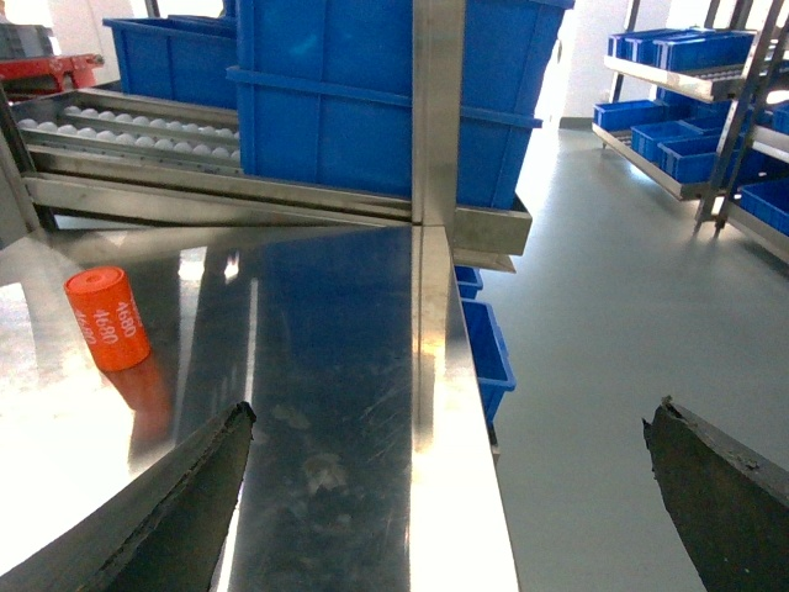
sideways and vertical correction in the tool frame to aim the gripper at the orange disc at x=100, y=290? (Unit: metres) The gripper should go 0.261 metres to the left and 0.121 metres down.
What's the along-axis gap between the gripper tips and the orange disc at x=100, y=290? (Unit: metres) Looks like 0.279 metres.
